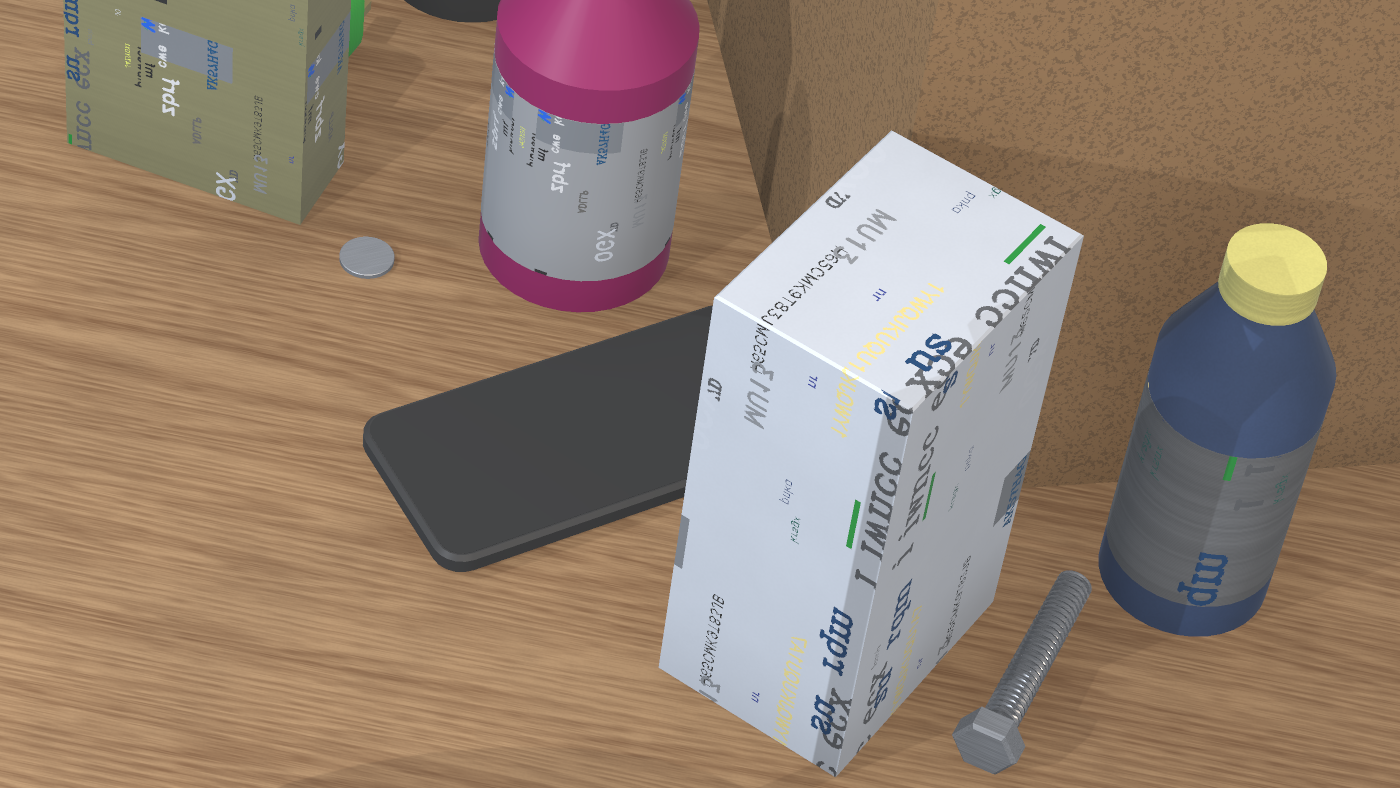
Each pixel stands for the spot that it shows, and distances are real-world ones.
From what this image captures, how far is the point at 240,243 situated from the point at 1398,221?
387 mm

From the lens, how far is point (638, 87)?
1.192m

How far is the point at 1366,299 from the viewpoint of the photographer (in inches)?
46.83

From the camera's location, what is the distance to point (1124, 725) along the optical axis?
3.820ft

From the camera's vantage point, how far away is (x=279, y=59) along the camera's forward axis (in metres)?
1.226

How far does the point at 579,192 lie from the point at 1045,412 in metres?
0.168

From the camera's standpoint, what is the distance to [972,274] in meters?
1.057

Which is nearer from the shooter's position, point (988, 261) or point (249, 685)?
point (988, 261)

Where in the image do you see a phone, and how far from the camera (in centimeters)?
(546,445), 120.9 centimeters

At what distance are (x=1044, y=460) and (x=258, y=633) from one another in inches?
10.32

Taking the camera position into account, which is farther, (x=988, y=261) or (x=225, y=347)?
(x=225, y=347)

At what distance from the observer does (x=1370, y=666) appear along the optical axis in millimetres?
1191

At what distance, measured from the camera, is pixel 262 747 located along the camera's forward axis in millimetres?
1124

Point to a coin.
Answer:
(366,257)

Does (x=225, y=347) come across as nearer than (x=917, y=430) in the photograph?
No

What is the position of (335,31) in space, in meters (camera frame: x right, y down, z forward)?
(-0.121, -0.120, 1.241)

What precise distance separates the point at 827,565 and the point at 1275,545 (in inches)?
6.75

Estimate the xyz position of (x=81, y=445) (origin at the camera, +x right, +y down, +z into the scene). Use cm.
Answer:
(-19.8, 1.6, 119.9)

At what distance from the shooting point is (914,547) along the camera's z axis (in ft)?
3.563
